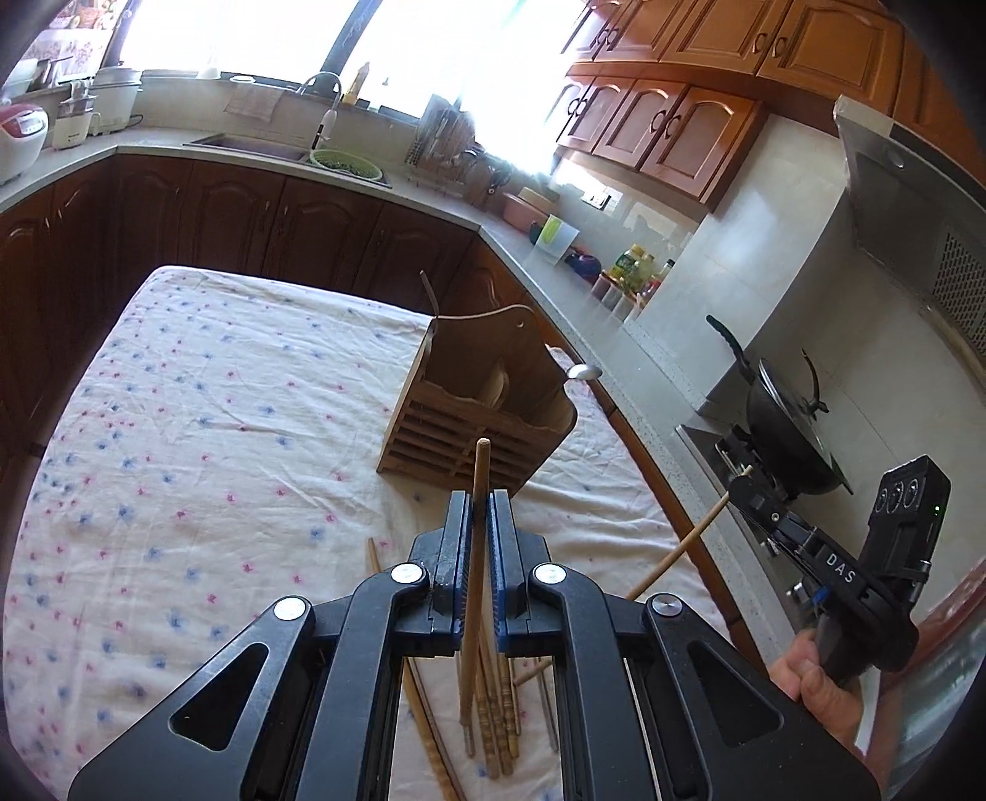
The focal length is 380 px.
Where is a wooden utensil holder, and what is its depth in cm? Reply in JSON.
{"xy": [487, 407], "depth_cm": 31.4}
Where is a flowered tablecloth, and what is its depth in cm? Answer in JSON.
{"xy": [204, 432], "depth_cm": 28.5}
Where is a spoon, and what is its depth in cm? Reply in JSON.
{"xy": [580, 371], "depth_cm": 35.8}
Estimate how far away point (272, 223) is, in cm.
105.2
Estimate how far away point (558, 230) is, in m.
1.24
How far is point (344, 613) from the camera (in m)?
0.06
